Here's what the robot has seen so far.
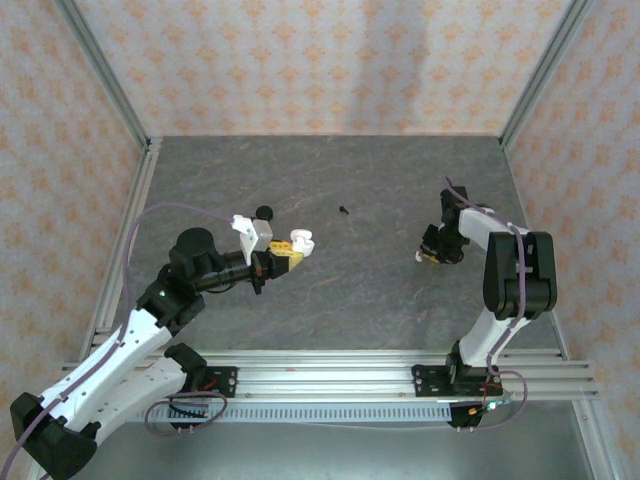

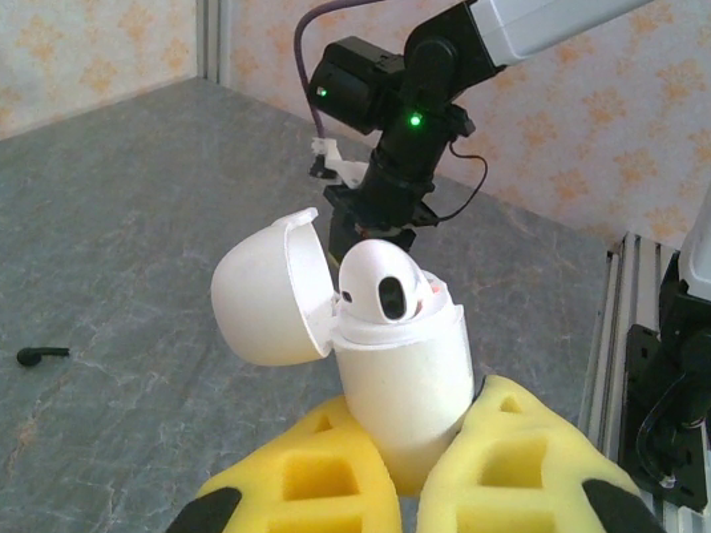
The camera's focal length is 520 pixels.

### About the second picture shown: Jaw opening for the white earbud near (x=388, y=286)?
About 1.3 cm

